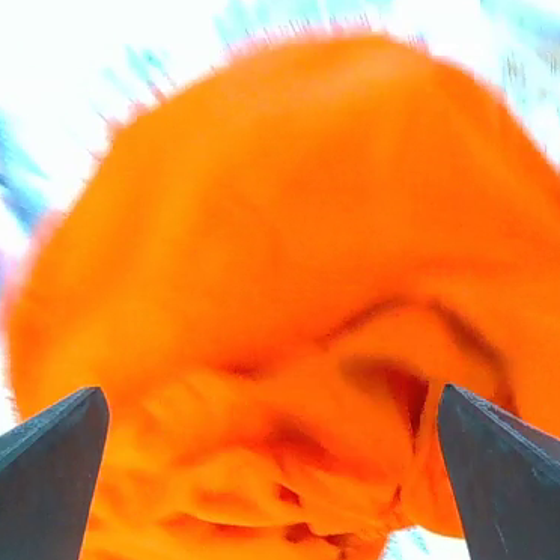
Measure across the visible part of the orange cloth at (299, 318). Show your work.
Real size ≈ 21.5 cm
Edges: (169, 101), (425, 526)
Size in pixels = sqrt((425 - 169)^2 + (526 - 101)^2) = 496 px
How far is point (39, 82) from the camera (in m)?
0.350
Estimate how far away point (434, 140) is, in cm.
22.2
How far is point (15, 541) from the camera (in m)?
0.100
